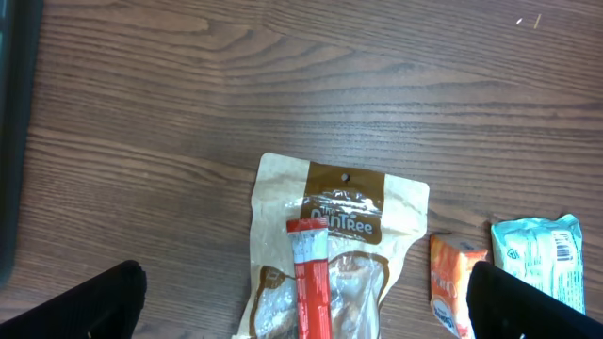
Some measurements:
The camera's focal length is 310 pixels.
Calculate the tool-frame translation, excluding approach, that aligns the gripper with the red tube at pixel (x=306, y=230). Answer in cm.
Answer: right by 0.3, down by 8.0
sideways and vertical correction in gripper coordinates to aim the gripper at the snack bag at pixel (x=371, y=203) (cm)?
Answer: right by 6.0, down by 7.0
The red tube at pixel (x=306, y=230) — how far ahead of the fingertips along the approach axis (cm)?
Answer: 13.1
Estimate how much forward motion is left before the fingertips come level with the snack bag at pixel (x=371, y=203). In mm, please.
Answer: 155
